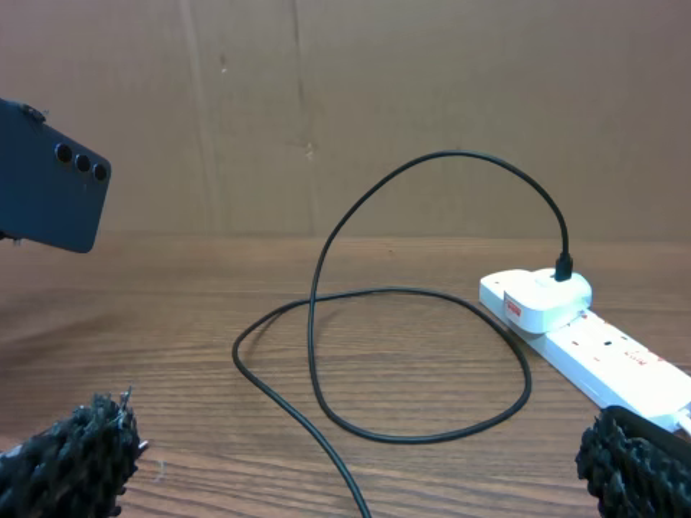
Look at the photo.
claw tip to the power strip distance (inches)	11.9
